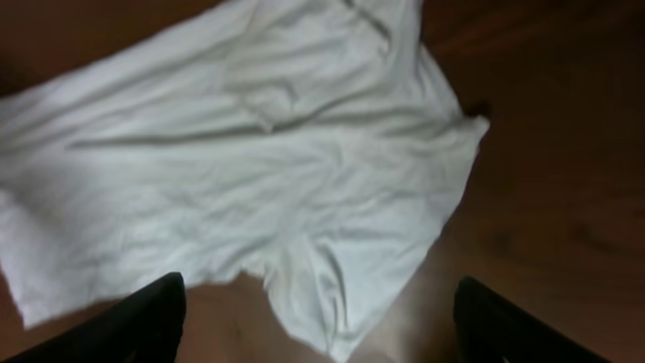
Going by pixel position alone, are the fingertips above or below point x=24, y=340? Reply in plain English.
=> In the picture, the fingertips are above point x=24, y=340.
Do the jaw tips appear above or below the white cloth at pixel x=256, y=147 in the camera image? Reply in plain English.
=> The jaw tips appear below the white cloth at pixel x=256, y=147 in the camera image.
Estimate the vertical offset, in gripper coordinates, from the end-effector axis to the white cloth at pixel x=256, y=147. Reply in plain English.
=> The up/down move of the end effector in its own frame that lines it up with the white cloth at pixel x=256, y=147 is 5.3 cm down.
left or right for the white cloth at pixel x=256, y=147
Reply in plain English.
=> The side of the gripper that the white cloth at pixel x=256, y=147 is on is the left.
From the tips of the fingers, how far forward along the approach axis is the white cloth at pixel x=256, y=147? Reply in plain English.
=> The axial distance from the jaws to the white cloth at pixel x=256, y=147 is 29.1 cm.
